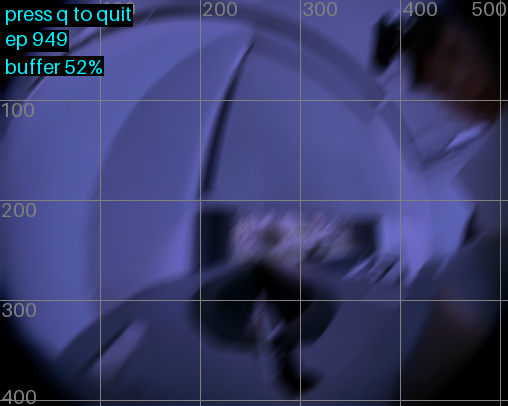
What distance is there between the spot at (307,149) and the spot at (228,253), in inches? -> 13.2 inches
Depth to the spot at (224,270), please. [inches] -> 3.2 inches
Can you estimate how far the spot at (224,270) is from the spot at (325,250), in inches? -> 18.5 inches
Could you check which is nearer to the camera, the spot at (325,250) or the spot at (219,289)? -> The spot at (219,289)
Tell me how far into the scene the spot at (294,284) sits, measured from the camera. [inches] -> 2.6 inches
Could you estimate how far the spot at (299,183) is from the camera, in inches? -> 10.3 inches
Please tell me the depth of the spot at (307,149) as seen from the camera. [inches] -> 11.5 inches
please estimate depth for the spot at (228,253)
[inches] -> 10.7 inches
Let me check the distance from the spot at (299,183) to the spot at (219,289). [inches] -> 10.0 inches
